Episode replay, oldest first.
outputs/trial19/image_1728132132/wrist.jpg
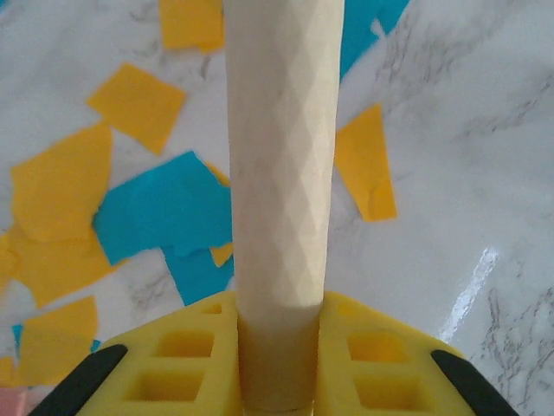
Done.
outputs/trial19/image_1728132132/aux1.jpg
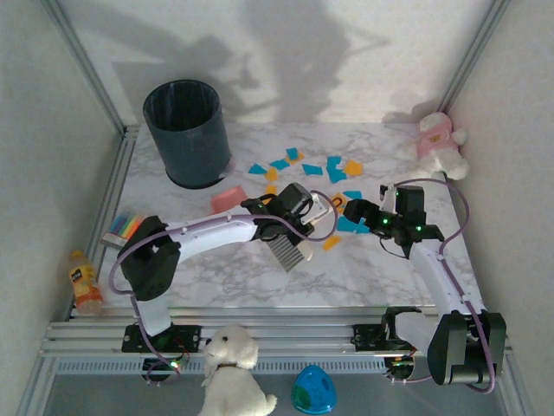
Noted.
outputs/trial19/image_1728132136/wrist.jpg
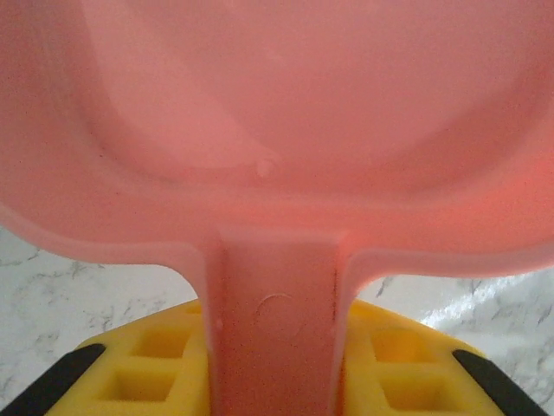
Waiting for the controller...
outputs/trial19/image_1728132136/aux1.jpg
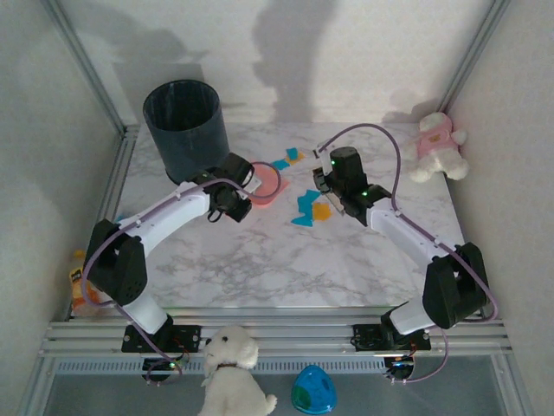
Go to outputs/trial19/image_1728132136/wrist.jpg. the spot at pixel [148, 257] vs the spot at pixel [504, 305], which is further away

The spot at pixel [504, 305]

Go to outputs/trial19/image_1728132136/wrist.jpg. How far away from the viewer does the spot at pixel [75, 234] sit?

2.5 inches

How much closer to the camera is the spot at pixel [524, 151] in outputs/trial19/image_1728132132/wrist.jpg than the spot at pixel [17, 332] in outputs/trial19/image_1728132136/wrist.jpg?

1.9 inches

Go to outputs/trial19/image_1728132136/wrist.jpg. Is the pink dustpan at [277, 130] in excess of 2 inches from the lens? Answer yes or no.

Yes

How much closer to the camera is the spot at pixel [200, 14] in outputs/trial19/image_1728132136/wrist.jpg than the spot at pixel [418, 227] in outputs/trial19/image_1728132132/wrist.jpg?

4.3 inches

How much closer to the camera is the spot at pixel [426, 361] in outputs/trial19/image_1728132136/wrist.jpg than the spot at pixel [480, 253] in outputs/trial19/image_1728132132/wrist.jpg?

4.8 inches

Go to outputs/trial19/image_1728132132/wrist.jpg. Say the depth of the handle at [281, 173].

2.6 inches

